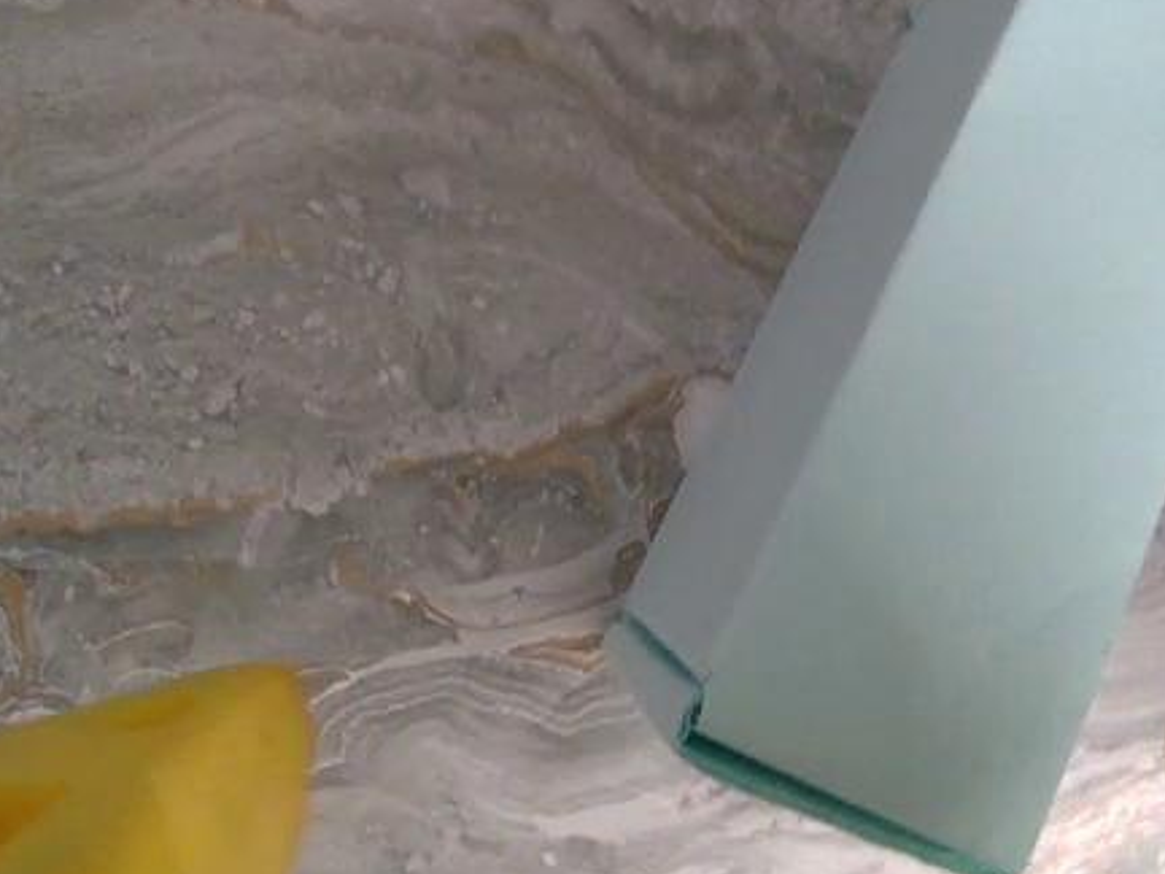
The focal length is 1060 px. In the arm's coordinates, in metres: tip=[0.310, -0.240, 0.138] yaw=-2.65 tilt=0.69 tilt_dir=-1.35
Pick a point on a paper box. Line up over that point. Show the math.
Paper box: at (877, 602)
Going straight down, the gripper lands at: (698, 698)
Gap right in the image ≈ 0.020 m
Gap up in the image ≈ 0.010 m
Image right, in the arm's axes = (cos(yaw), sin(yaw)) = (cos(-2.65), sin(-2.65)) = (-0.882, -0.472)
Image up, in the arm's axes = (-sin(yaw), cos(yaw)) = (0.472, -0.882)
Move = gap right × image right + gap up × image up = 0.020 × (-0.882, -0.472) + 0.010 × (0.472, -0.882) = (-0.013, -0.018) m
Goal = tip + move = (0.310, -0.240) + (-0.013, -0.018) = (0.297, -0.258) m
Distance to move = √((-0.013)² + (-0.018)²) = 0.022 m
Lined up to begin with (within 0.02 m)? 0.022 ≥ 0.02, so no
